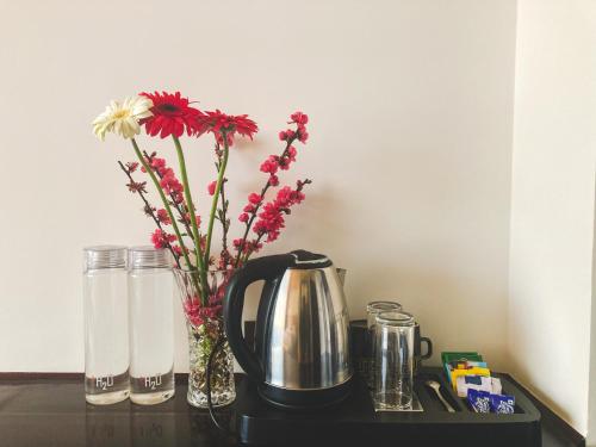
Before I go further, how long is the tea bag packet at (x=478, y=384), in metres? 0.068m.
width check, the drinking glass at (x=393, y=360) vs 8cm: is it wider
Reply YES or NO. NO.
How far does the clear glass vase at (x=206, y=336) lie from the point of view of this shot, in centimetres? 80.2cm.
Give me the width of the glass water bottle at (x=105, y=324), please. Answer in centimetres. 7.3cm.
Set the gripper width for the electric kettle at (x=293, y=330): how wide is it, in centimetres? 17.2cm.
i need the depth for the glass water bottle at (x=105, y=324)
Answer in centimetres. 87.0cm.
